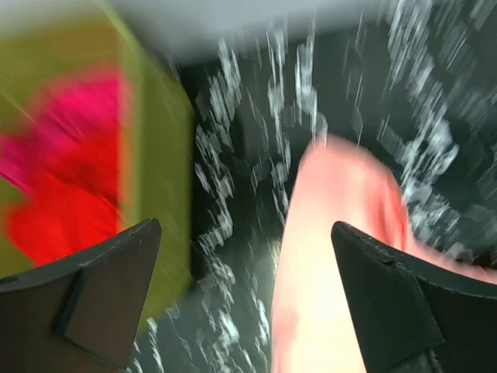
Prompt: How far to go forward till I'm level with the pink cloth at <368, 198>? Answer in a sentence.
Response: In the pointing direction, the distance still to close between the jaws and the pink cloth at <368, 198> is 13.5 centimetres.

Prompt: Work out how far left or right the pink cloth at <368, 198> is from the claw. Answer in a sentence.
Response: With respect to the gripper tips, the lateral displacement of the pink cloth at <368, 198> is 13.7 centimetres to the right.

